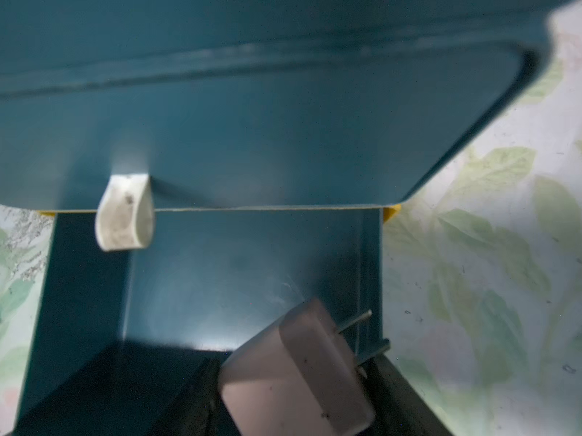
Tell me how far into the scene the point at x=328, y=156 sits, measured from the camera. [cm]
Roughly 6.2 cm from the viewpoint.

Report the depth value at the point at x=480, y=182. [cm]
17.4 cm, roughly.

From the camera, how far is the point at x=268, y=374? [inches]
I'd say 3.1 in.

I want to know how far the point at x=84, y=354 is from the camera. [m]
The depth is 0.154 m.

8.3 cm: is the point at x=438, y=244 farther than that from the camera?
yes

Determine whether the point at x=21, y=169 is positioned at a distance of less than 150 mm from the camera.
yes

